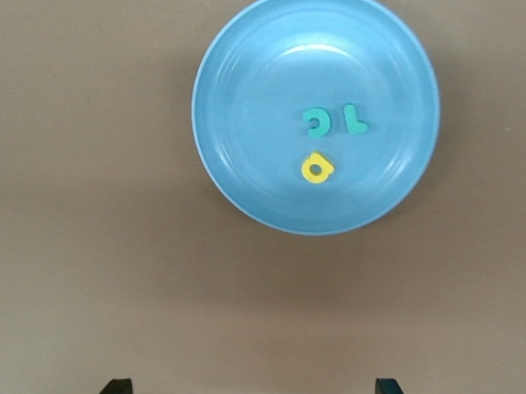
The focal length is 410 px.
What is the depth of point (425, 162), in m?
0.330
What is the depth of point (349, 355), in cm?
46.9
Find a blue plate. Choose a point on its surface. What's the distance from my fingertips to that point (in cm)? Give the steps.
Where the fingertips would meet: pixel (255, 387), depth ≈ 16.4 cm
Blue plate: pixel (314, 105), depth ≈ 34.2 cm
Forward = object depth − fingertip depth = 34.2 − 16.4 = 17.8 cm
Right of the fingertips ≈ 3.8 cm
Down from the fingertips ≈ -16.8 cm
Straight-line distance = √(forward² + right² + down²) = √(17.8² + 3.8² + (-16.8)²) = 24.8 cm
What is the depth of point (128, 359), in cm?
51.1
